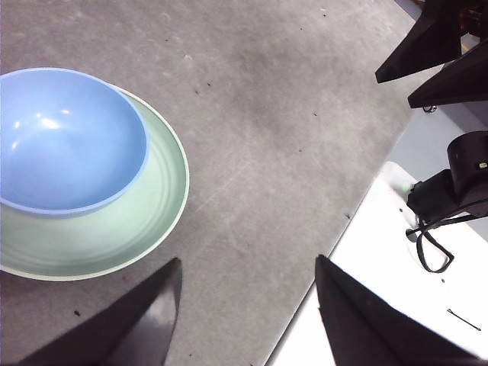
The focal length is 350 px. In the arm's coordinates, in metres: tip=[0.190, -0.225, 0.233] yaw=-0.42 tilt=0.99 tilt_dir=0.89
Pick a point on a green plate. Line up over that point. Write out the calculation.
Green plate: pixel (94, 244)
Where the gripper would land: (159, 352)
Error right in the image ≈ -0.068 m
Error up in the image ≈ 0.076 m
Image right, in the arm's axes = (cos(yaw), sin(yaw)) = (cos(-0.42), sin(-0.42)) = (0.913, -0.408)
Image up, in the arm's axes = (-sin(yaw), cos(yaw)) = (0.408, 0.913)
Move = error right × image right + error up × image up = -0.068 × (0.913, -0.408) + 0.076 × (0.408, 0.913) = (-0.031, 0.097) m
New position = tip + move = (0.190, -0.225) + (-0.031, 0.097) = (0.159, -0.128) m
Distance to move = √((-0.031)² + 0.097²) = 0.102 m
Lined up already (within 0.02 m)? 0.102 ≥ 0.02, so no
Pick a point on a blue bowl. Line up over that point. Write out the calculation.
Blue bowl: pixel (75, 139)
Where the gripper would land: (159, 352)
Error right in the image ≈ -0.103 m
Error up in the image ≈ 0.159 m
Image right, in the arm's axes = (cos(yaw), sin(yaw)) = (cos(-0.42), sin(-0.42)) = (0.913, -0.408)
Image up, in the arm's axes = (-sin(yaw), cos(yaw)) = (0.408, 0.913)
Move = error right × image right + error up × image up = -0.103 × (0.913, -0.408) + 0.159 × (0.408, 0.913) = (-0.029, 0.187) m
New position = tip + move = (0.190, -0.225) + (-0.029, 0.187) = (0.161, -0.038) m
Distance to move = √((-0.029)² + 0.187²) = 0.189 m
Lined up already (within 0.02 m)? 0.189 ≥ 0.02, so no
